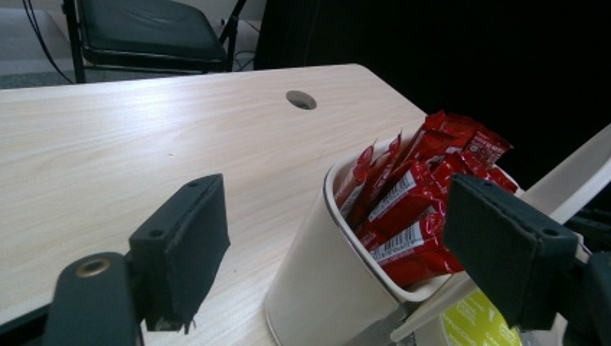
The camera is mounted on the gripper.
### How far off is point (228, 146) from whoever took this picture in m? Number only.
0.348

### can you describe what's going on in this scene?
a gripper with two dark jaws is over a pale wood-look table with a round hole in it. an open off-white container full of shiny red wrapped packets sits on the right, with a yellow-green label visible near the bottom. there's a dark folding-style chair in the background.

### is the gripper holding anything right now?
no, the jaws are open and there's nothing gripped between them.

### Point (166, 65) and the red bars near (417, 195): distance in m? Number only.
0.954

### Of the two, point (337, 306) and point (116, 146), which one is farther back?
point (116, 146)

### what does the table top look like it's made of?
light wood or wood-look laminate

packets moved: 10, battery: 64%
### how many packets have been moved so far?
10 packets have been moved so far.

